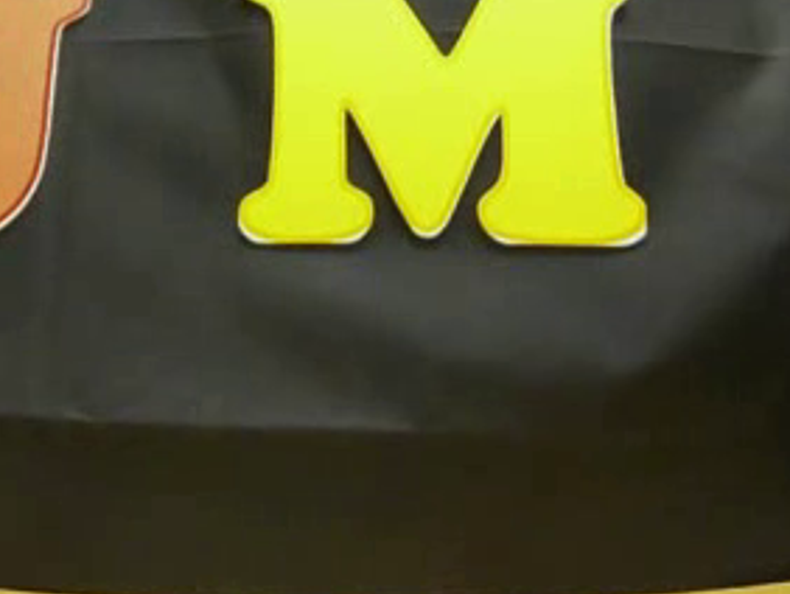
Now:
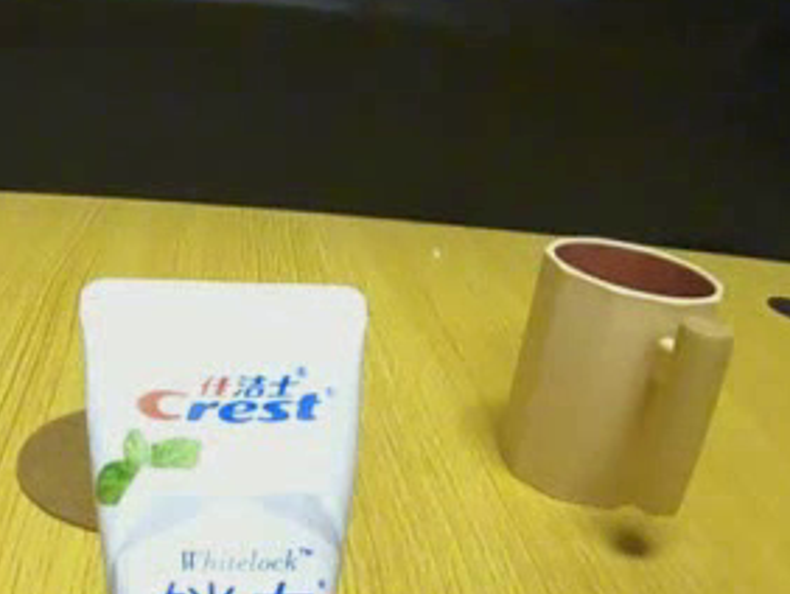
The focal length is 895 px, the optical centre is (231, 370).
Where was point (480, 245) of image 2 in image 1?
out of view
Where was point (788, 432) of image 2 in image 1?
out of view
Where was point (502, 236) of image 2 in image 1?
out of view
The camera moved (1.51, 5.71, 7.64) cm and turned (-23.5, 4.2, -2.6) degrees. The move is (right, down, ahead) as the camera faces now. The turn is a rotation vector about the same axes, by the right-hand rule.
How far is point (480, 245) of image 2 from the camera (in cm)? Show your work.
Same point in image 1: out of view, so can't triangulate
Depth ≈ 63.5 cm
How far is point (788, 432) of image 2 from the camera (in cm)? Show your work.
Same point in image 1: out of view, so can't triangulate
Depth ≈ 39.7 cm
